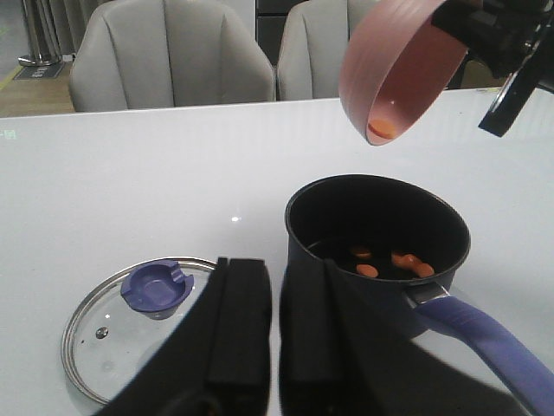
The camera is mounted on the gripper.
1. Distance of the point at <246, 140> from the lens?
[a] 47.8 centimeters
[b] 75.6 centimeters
b
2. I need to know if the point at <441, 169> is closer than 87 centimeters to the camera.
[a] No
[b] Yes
b
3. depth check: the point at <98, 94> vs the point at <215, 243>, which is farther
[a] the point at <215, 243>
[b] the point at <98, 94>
b
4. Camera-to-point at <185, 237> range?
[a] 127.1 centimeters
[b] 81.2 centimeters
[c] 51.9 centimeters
c
